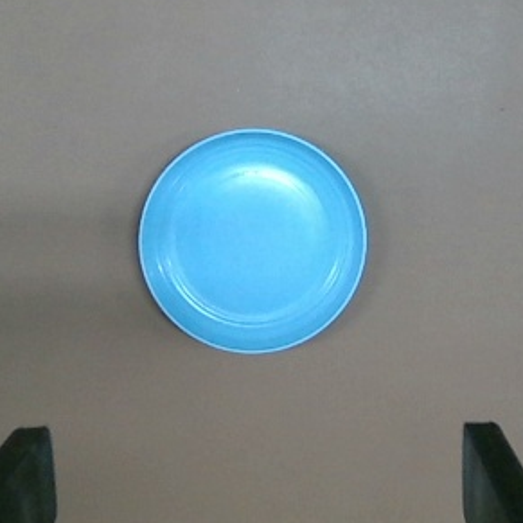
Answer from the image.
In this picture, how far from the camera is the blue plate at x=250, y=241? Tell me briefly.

Around 62.4 cm.

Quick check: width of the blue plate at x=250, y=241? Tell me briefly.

Probably around 19.9 cm.

